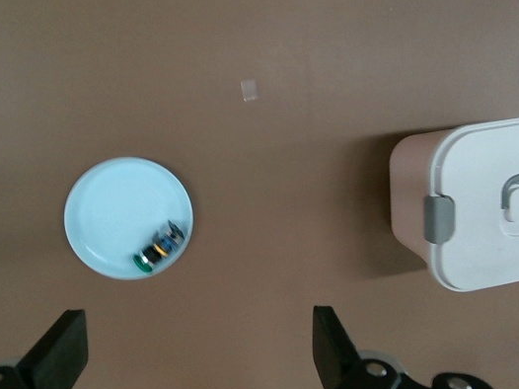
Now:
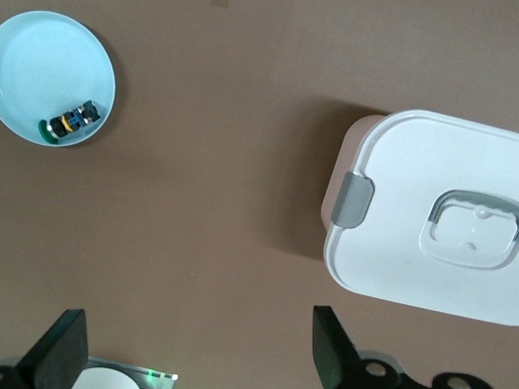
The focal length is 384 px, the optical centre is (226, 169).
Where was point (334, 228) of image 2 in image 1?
[432, 246]
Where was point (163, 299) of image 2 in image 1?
[287, 366]
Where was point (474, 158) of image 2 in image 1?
[517, 147]
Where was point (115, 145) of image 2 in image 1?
[202, 249]
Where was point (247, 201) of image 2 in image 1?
[329, 249]
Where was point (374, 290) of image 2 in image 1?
[482, 282]
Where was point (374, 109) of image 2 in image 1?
[402, 131]
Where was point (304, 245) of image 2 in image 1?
[388, 265]
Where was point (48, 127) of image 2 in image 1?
[144, 260]
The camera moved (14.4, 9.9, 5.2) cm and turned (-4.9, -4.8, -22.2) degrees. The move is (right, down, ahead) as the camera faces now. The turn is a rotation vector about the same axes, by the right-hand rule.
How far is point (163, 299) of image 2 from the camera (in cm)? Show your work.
In image 1: (287, 366)
Lens distortion: small
Corrected for the turn = (287, 366) rotated by (4.9, 4.8, 22.2) degrees = (246, 342)
Disparity in x = 246 - 163 = 83 px
Pixels from centre = 246 - 226 = 20 px
Depth = (focal length * move right - pixels from centre * move ahead) / disparity = (384 * 14.4 - 20 * 5.2) / 83 = (5529.6 - 104) / 83 = 5425.6 / 83 = 65.4 cm
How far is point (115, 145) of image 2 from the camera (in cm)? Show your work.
In image 1: (202, 249)
Lens distortion: small
Corrected for the turn = (202, 249) rotated by (4.9, 4.8, 22.2) degrees = (212, 207)
Disparity in x = 212 - 115 = 97 px
Pixels from centre = 212 - 226 = -14 px
Depth = (focal length * move right - pixels from centre * move ahead) / disparity = (384 * 14.4 - (-14) * 5.2) / 97 = (5529.6 - (-72.8)) / 97 = 5602.4 / 97 = 57.8 cm
